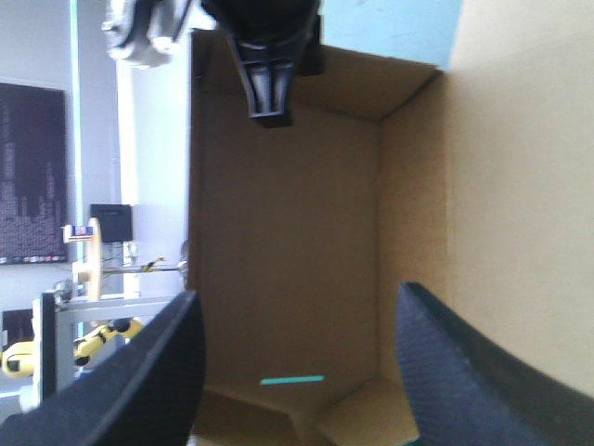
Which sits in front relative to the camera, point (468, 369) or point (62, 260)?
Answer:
Point (468, 369).
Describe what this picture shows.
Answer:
A gripper camera looks into an open cardboard box with a small teal strip inside, while another dark gripper reaches over the box and a workspace with yellow and metal equipment is visible to the left.
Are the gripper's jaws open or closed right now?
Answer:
The gripper is open, with a wide gap between its two dark fingers.
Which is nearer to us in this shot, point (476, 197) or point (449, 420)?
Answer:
Point (449, 420).
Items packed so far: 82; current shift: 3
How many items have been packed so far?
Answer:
82 items
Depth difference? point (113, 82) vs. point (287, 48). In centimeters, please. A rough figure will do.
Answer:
386 cm.
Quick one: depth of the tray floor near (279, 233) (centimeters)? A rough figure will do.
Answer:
38 cm.
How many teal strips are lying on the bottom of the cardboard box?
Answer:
One
